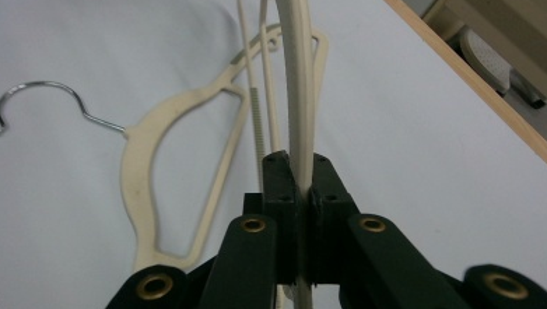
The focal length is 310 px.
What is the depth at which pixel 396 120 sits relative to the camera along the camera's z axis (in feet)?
1.030

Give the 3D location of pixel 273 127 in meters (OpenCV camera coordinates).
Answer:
(0.000, -0.022, 0.253)

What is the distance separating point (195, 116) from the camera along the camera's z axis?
234 mm

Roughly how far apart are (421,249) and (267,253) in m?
0.223

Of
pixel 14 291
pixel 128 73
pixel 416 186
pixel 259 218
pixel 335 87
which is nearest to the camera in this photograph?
pixel 259 218

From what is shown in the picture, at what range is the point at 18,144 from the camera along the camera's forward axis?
18.0 centimetres

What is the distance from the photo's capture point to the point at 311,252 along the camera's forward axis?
0.274ft

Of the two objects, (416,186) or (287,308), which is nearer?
(287,308)

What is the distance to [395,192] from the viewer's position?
263mm

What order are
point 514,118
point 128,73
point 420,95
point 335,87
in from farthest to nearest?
1. point 514,118
2. point 420,95
3. point 335,87
4. point 128,73

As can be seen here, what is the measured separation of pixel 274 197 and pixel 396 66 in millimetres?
344

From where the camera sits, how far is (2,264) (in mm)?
149

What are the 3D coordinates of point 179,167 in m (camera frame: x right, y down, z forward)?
(-0.065, 0.009, 0.209)

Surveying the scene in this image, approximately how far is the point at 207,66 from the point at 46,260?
183mm

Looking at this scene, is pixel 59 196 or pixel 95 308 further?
pixel 59 196

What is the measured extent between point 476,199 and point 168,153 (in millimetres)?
283

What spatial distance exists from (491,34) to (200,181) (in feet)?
4.806

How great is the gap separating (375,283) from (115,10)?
0.301 metres

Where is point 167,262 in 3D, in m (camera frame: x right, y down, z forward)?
(-0.062, 0.062, 0.173)

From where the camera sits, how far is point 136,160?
0.648 ft

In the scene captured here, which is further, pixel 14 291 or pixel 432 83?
pixel 432 83

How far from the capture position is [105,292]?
0.516 feet

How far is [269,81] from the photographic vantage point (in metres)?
0.278
